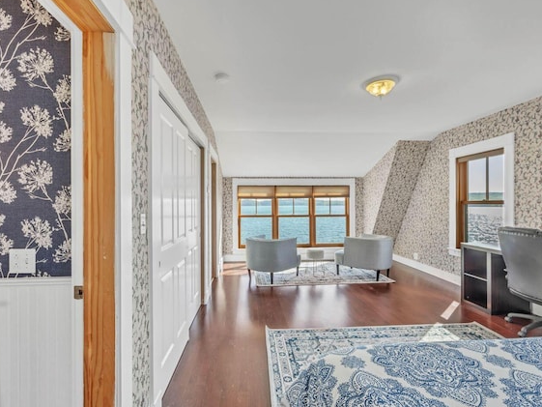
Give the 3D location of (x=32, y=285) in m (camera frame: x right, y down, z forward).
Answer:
(-1.06, 0.36, 1.16)

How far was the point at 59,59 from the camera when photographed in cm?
117

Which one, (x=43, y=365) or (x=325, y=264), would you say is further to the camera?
(x=325, y=264)

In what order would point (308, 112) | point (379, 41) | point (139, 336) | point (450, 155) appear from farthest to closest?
point (450, 155), point (308, 112), point (379, 41), point (139, 336)

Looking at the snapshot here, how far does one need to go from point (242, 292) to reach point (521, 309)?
3.29 metres

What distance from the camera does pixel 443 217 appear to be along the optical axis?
15.3ft

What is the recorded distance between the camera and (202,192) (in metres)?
3.35

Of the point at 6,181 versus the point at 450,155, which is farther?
the point at 450,155

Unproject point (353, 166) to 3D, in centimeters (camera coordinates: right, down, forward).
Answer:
(176, -80, 598)

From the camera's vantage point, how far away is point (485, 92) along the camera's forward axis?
2965 millimetres

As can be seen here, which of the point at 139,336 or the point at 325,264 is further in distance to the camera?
the point at 325,264

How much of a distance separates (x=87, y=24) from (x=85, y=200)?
68 centimetres

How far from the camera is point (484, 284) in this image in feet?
11.3

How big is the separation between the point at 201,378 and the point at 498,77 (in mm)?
3600

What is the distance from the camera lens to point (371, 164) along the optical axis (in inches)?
232

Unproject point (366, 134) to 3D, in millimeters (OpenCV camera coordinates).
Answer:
(1699, -1229, 4962)

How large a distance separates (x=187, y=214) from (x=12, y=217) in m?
1.44

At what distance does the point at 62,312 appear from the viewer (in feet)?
3.83

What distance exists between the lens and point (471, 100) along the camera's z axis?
125 inches

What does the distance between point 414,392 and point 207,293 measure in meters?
2.84

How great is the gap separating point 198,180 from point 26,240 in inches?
83.0

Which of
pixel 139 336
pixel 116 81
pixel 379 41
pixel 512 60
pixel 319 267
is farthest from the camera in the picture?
pixel 319 267

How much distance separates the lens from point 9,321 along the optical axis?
1.17 m
